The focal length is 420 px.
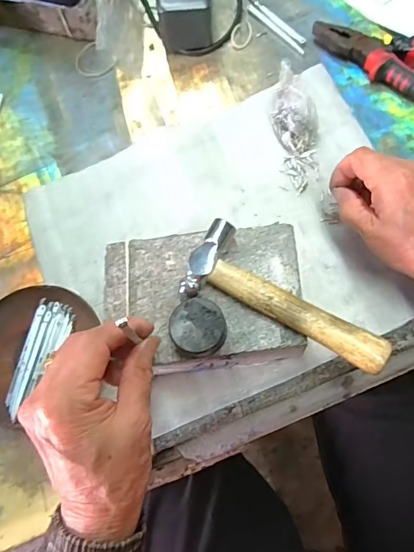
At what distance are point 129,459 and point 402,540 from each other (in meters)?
0.320

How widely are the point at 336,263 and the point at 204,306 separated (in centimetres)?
14.8

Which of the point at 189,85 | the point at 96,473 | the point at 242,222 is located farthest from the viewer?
the point at 189,85

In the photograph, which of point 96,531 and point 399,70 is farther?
point 399,70

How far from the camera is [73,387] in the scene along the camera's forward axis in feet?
0.749

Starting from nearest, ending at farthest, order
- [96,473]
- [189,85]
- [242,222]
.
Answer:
[96,473] < [242,222] < [189,85]

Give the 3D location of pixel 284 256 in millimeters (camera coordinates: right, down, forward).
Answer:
(58, -15, 317)

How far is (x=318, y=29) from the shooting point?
0.445 m

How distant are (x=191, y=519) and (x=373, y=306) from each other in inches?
9.78

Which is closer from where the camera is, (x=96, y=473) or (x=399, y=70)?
(x=96, y=473)

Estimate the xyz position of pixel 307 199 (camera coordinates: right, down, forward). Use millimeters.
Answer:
(95, -73, 399)

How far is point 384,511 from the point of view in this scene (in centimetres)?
40.3

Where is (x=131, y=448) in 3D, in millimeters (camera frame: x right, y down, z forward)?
(-42, 97, 237)

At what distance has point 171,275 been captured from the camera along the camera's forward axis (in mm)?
323

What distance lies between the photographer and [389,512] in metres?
0.401

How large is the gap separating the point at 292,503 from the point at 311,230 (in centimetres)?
66.4

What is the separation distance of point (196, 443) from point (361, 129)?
0.330m

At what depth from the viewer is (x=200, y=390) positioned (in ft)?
1.147

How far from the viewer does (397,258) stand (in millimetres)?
308

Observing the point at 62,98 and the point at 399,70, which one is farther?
the point at 62,98

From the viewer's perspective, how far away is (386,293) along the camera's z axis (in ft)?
1.178

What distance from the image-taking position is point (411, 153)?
40.4 centimetres

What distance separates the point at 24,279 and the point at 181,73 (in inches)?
10.53
